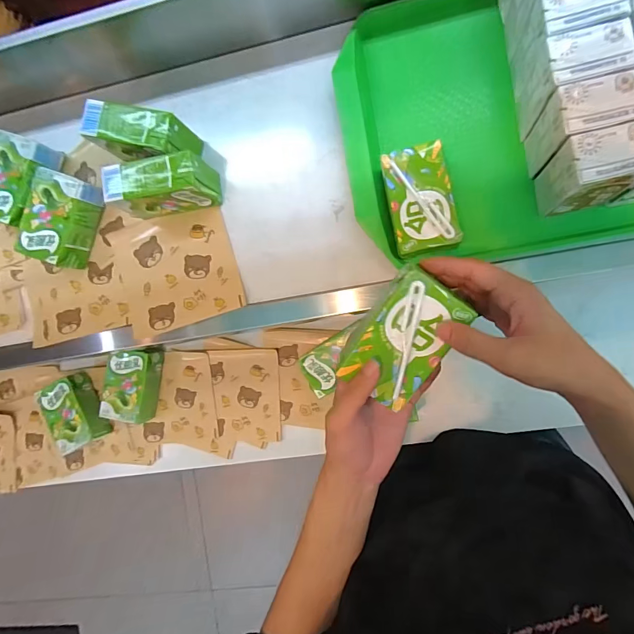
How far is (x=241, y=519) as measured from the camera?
1.54 m

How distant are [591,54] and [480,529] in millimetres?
396

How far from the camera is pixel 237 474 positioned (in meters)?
1.55

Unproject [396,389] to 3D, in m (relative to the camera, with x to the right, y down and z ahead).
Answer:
(0.066, 0.059, 0.319)

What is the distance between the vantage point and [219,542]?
153.3 centimetres

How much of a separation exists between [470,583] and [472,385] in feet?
0.97

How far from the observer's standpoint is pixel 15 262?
1.895ft

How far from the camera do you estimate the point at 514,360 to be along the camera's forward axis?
0.853 feet

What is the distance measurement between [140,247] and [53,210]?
0.10m

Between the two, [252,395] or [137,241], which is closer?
[137,241]

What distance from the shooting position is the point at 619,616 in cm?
19.9

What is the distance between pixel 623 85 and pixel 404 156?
18.8cm

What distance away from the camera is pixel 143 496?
1512 millimetres

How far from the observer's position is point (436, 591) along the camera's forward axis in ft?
0.92

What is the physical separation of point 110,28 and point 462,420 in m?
0.69

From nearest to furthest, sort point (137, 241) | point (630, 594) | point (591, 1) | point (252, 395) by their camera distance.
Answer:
point (630, 594), point (591, 1), point (137, 241), point (252, 395)

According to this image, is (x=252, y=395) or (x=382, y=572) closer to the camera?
(x=382, y=572)

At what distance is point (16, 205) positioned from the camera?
0.53m

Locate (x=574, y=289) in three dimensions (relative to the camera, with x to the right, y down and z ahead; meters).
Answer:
(0.358, -0.038, 0.514)

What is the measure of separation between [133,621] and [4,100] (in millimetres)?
1782

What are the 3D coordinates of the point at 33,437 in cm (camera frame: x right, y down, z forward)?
(-46.4, 20.1, 71.6)

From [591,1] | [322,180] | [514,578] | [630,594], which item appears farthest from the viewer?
[322,180]
